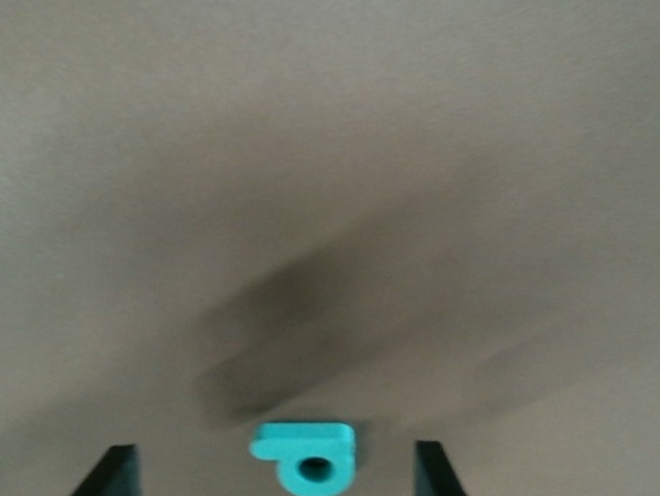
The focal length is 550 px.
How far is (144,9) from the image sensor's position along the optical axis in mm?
131

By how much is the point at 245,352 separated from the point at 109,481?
5.0cm

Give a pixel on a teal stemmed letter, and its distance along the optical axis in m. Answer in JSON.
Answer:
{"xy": [308, 457], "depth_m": 0.171}

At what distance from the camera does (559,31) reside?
0.14 metres

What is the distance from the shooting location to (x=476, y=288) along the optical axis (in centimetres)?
15.7

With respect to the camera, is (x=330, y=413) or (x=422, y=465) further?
(x=330, y=413)

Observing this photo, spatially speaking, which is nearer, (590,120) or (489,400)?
(590,120)

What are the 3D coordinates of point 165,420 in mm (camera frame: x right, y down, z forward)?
(-52, 55, 170)

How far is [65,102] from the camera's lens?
137 mm

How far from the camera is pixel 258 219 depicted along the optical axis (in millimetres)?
149

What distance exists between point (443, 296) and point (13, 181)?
0.403 ft

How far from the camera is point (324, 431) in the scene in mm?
167

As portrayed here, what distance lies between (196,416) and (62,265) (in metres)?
0.06

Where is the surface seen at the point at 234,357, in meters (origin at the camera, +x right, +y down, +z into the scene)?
(-0.029, 0.033, 0.163)

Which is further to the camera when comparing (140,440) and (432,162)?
(140,440)

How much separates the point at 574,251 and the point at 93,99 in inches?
5.33

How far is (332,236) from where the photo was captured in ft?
0.49

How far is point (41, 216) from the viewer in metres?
0.15
